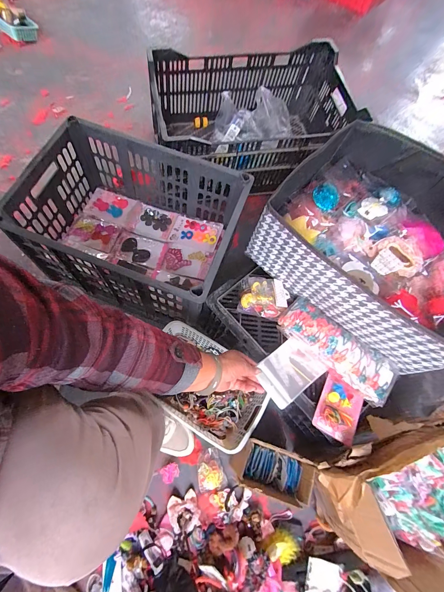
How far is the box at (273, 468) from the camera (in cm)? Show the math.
Endpoints: (231, 455), (312, 488)
Actual span ≈ 19.6 cm
Span in pixels = √((312 − 231)² + (488 − 455)²) = 87 px
Focal length ≈ 260 px
Distance = focal length × actual span / span in pixels = 260 × 19.6 / 87 = 58.6 cm
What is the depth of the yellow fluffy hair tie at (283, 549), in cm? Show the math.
Endpoints: (269, 535), (295, 560)
Actual span ≈ 7.6 cm
Span in pixels = √((295 − 269)² + (560 − 535)²) = 36 px
Distance = focal length × actual span / span in pixels = 260 × 7.6 / 36 = 54.9 cm
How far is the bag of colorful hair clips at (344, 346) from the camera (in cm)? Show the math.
Endpoints: (288, 308), (390, 391)
Actual span ≈ 25.9 cm
Span in pixels = √((390 − 288)² + (391 − 308)²) = 132 px
Distance = focal length × actual span / span in pixels = 260 × 25.9 / 132 = 51.0 cm
